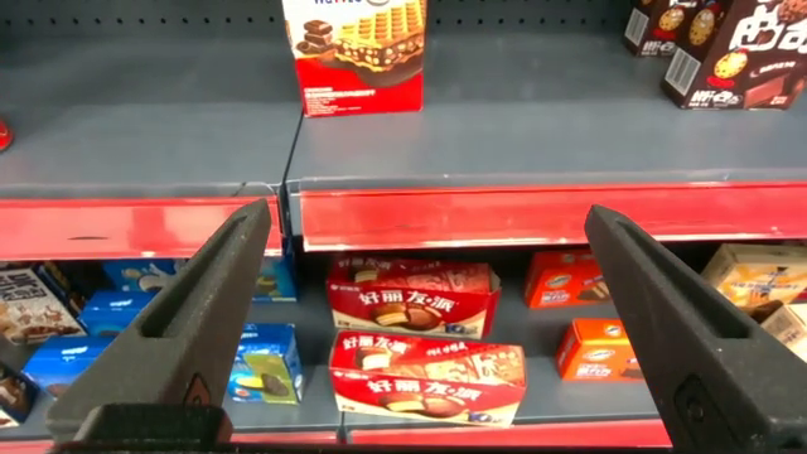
To put the dark blue cracker box @ (114, 308) where the wafer box @ (357, 38) is, should it go right or left in the photo?
Answer: right
Against the biscuit box @ (449, 380), is the wafer box @ (357, 38) farther from or nearer to the camera? Reply farther or closer.
Answer: closer
To be at the red shelf lip, must the biscuit box @ (449, 380) go farther from the camera or closer to it?
Answer: closer
which direction in depth does the dark blue cracker box @ (114, 308) travel to get to the red shelf lip: farther from the camera or closer to it?
Answer: closer
left or right: which way does the dark blue cracker box @ (114, 308) go to reach the red shelf lip?
Answer: right
With the wafer box @ (357, 38) as the fixed target, is the dark blue cracker box @ (114, 308) moved down or up in the image?
Answer: up
